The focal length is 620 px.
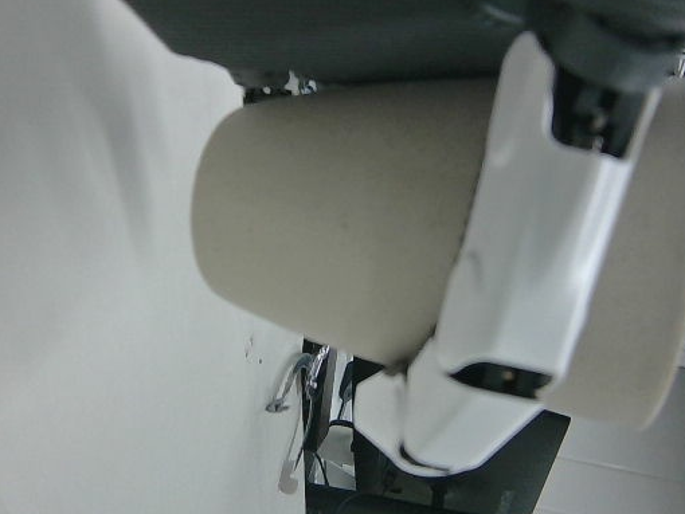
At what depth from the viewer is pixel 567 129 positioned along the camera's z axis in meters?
0.073

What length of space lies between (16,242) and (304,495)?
703mm

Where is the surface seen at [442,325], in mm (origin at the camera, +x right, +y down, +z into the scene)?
(14, 10, 90)

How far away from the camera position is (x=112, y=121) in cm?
27.3

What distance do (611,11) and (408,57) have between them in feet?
0.129

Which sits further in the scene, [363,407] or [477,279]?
[363,407]

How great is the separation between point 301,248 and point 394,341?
24 mm

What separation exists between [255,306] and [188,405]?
29.8cm

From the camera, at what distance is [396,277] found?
10.8 centimetres

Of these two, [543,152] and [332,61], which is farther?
[332,61]

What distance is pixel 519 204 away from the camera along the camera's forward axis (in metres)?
0.078

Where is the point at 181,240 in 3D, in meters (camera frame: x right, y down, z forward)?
(-0.092, -0.009, 0.358)

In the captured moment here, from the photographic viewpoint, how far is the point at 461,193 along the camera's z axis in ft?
0.338

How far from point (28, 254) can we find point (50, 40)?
3.15 inches

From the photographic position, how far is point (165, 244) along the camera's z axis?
340 mm

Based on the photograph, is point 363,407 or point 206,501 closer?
point 363,407

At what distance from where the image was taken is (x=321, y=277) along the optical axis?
116 millimetres

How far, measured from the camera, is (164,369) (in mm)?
364

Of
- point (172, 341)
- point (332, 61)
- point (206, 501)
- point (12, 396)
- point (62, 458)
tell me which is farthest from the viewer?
point (206, 501)

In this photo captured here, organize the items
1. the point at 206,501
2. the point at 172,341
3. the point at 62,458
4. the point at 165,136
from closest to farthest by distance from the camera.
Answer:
the point at 62,458 < the point at 165,136 < the point at 172,341 < the point at 206,501

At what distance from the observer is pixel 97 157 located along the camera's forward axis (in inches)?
10.46

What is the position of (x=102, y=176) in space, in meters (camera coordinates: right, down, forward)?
(-0.105, -0.035, 0.272)

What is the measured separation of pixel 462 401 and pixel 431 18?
0.053 m
